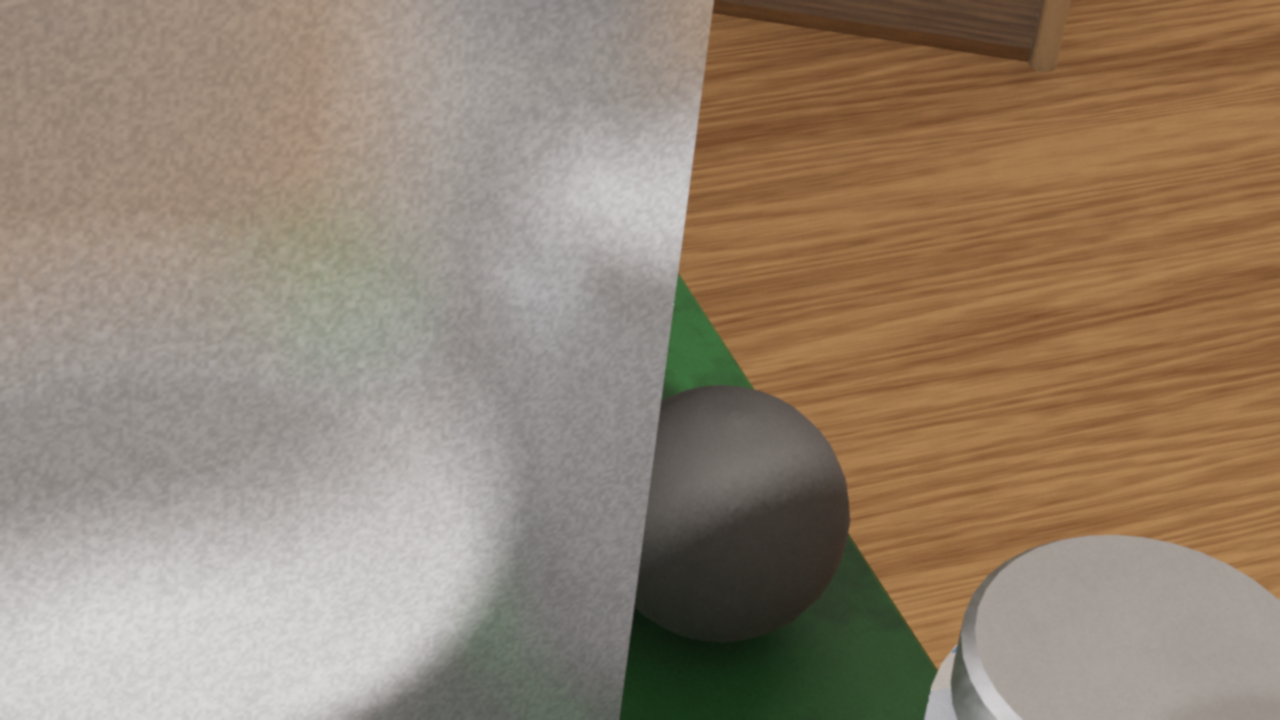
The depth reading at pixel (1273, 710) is 48.8 centimetres.
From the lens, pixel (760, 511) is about 61.5 centimetres away.
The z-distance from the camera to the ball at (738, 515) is 61.4 centimetres.
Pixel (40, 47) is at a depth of 40.0 centimetres.
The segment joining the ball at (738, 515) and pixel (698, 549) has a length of 1.1 centimetres.
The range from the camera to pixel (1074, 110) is 214.0 centimetres.
